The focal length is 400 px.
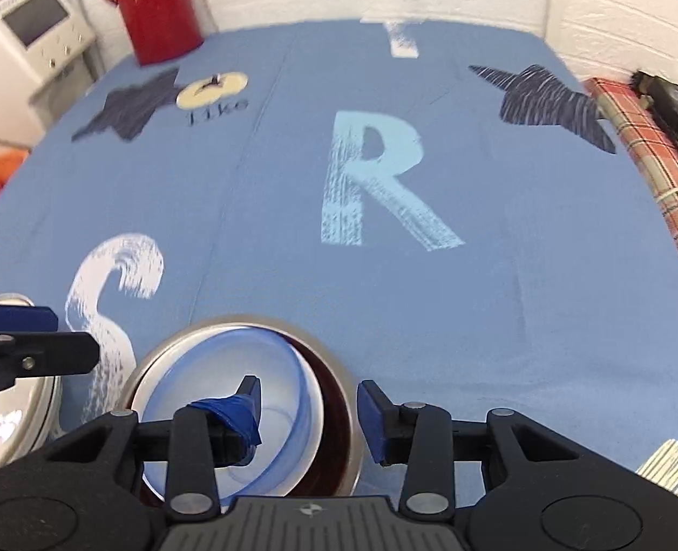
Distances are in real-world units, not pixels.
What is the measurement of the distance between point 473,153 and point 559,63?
365 millimetres

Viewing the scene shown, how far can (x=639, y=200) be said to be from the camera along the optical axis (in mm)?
342

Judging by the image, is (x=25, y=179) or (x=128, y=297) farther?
(x=25, y=179)

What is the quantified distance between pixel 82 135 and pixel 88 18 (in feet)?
1.394

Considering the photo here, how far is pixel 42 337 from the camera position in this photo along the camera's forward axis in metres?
0.129

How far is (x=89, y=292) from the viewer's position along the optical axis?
1.052 ft

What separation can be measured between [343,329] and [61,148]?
0.532m

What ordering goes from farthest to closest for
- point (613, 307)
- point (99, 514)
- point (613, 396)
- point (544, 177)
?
point (544, 177)
point (613, 307)
point (613, 396)
point (99, 514)

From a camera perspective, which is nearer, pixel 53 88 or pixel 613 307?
pixel 613 307

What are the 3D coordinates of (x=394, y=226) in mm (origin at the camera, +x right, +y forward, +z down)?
(47, 336, -41)

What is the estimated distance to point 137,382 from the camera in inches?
7.87

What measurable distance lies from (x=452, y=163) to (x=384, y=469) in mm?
291

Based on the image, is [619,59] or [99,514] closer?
[99,514]

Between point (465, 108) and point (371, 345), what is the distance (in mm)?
329

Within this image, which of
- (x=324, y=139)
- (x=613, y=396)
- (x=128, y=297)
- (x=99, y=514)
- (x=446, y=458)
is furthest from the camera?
(x=324, y=139)

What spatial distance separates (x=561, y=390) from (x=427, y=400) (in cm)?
9.8

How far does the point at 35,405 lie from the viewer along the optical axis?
20.8 centimetres

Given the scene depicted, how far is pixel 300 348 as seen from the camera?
0.727 feet

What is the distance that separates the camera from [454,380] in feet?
0.836

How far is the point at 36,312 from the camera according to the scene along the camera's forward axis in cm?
17.4

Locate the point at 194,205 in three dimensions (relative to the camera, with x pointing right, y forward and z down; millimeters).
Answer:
(-141, 373, -70)

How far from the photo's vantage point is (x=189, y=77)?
570 mm

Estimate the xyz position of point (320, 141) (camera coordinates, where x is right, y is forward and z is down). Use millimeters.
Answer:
(-18, 417, -144)
